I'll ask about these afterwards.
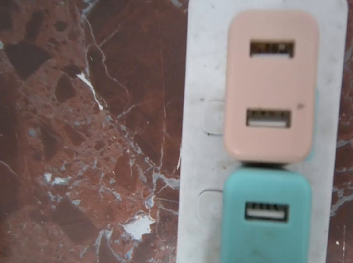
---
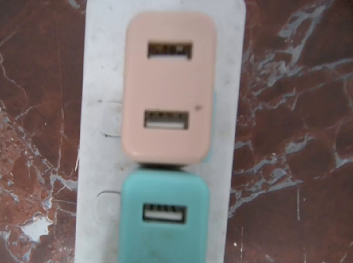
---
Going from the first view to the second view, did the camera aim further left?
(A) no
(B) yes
(A)

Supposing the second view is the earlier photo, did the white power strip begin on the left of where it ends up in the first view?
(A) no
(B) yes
(B)

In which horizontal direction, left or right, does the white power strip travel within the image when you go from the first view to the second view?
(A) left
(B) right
(A)

